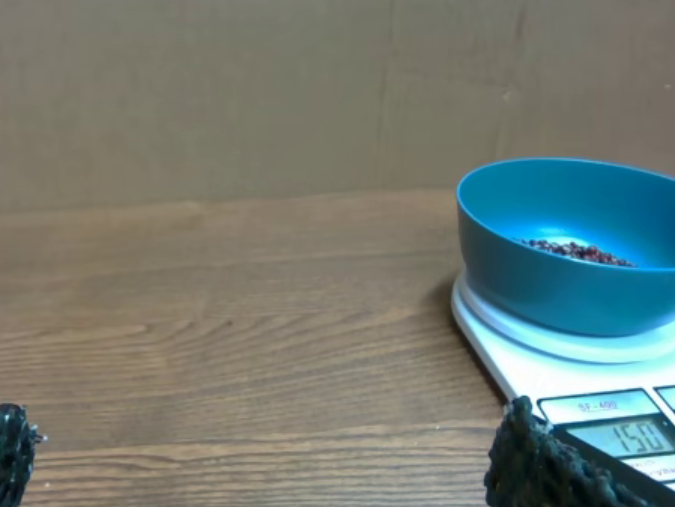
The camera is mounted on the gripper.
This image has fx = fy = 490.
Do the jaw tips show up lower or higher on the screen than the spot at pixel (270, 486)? The jaw tips are higher in the picture.
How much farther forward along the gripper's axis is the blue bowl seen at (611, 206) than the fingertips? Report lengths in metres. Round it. Approx. 0.29 m.
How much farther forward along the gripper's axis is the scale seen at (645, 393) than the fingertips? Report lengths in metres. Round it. Approx. 0.15 m.
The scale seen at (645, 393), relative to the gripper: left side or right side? Right.
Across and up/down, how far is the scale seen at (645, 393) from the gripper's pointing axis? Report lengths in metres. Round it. Move the gripper 0.22 m right and 0.13 m down.
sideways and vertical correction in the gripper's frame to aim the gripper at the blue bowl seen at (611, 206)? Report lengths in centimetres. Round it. You'd move 27 cm right and 6 cm down.
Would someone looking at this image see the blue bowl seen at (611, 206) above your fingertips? Yes.
